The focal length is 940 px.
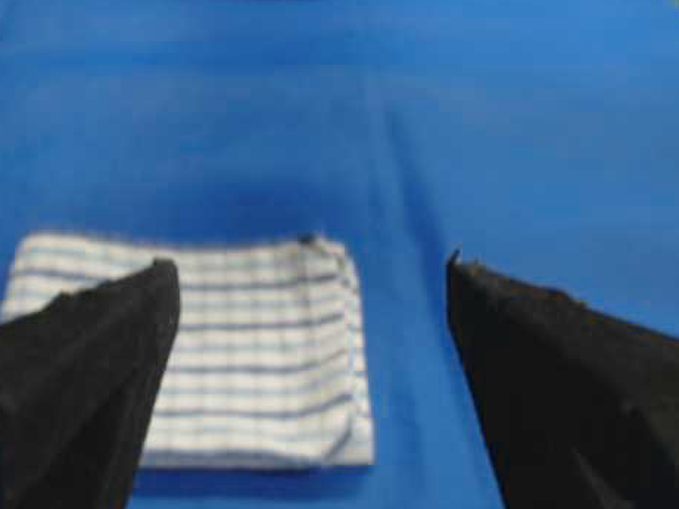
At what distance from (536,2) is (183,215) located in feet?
1.16

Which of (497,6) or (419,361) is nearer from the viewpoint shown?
(419,361)

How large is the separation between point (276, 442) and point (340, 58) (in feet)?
1.09

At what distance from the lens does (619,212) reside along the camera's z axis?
556 mm

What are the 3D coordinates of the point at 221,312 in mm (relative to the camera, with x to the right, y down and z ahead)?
(-61, 30, 484)

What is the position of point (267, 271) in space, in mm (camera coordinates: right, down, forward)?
(-39, 9, 506)

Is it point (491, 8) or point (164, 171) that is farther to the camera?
point (491, 8)

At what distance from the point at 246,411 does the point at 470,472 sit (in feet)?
0.35

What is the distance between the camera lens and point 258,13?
0.70 metres

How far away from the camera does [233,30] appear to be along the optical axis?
27.07 inches

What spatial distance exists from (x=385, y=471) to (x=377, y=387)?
4.7 cm

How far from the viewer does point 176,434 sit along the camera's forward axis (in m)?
0.42

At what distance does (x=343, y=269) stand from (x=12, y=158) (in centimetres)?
22.7

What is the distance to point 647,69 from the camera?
66.5 cm

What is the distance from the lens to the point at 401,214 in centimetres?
54.7

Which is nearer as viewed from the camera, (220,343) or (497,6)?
(220,343)

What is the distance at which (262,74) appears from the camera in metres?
0.65

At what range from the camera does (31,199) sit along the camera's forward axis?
544mm

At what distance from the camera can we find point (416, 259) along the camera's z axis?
519 millimetres

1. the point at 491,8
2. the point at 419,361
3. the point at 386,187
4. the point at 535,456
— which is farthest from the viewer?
the point at 491,8

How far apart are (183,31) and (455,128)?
0.723 feet

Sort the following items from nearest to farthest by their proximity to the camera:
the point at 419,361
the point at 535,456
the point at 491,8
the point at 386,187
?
1. the point at 535,456
2. the point at 419,361
3. the point at 386,187
4. the point at 491,8

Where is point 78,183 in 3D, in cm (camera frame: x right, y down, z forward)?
(-15.7, -4.3, 55.6)
